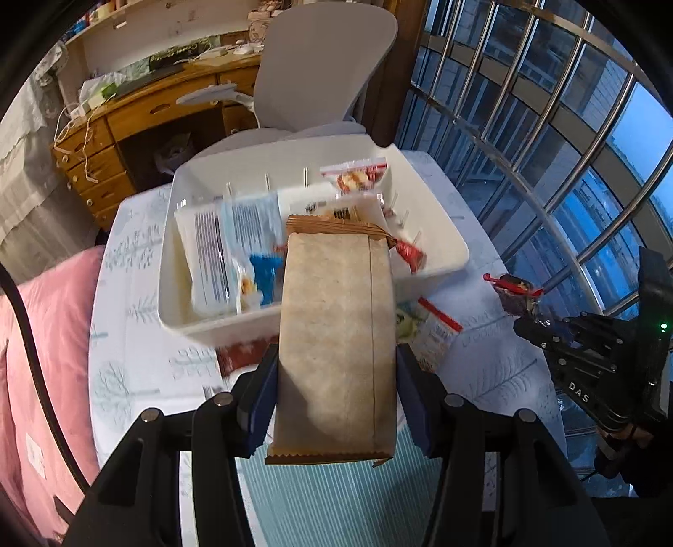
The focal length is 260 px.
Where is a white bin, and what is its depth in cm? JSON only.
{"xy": [442, 236], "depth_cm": 29.1}
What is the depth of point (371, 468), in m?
0.224
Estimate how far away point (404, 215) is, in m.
0.362
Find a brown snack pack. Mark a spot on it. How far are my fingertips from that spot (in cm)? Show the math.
Where the fingertips would meet: at (334, 352), depth ≈ 13.1 cm
Brown snack pack: at (337, 349), depth ≈ 11.1 cm
Ahead = object depth - fingertip depth = 11.1 - 13.1 = -2.0 cm
Right of the fingertips ≈ 0.1 cm
Down from the fingertips ≈ -0.7 cm
Distance = √(ahead² + right² + down²) = √((-2.0)² + 0.1² + (-0.7)²) = 2.1 cm
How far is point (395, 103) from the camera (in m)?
0.690
